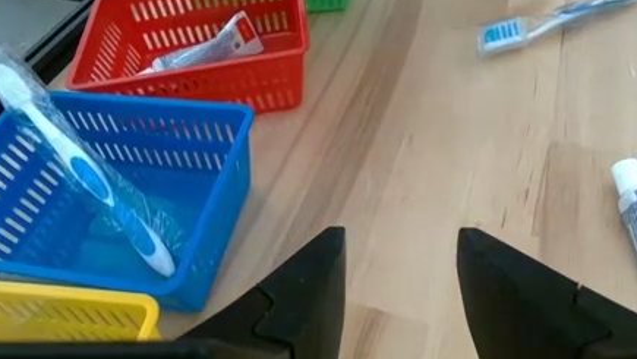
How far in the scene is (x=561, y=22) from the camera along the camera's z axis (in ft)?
1.170

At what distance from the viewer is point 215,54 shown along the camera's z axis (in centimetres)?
36.5

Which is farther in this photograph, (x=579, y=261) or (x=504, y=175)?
(x=504, y=175)

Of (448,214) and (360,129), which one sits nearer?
(448,214)

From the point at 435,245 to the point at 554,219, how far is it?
0.232ft

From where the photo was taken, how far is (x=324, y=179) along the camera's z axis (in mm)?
302

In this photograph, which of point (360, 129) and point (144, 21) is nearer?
point (360, 129)

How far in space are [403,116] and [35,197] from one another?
0.787 feet

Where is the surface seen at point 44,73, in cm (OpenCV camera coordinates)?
(-21.9, -8.5, 39.7)

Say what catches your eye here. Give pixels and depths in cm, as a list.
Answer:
- blue basket [59, 227]: 30.9 cm
- toothbrush [81, 166]: 27.8 cm
- white tube [205, 46]: 36.2 cm

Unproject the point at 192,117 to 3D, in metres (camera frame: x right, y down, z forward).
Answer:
(-0.073, -0.036, 0.283)

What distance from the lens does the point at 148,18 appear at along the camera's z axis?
385 mm

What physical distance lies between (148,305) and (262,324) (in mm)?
155

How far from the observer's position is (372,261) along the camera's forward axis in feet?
0.863

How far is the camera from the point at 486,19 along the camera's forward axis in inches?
14.81

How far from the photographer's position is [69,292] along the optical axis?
0.696 ft

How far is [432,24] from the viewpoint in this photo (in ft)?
1.251

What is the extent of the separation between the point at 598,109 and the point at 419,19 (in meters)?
0.160
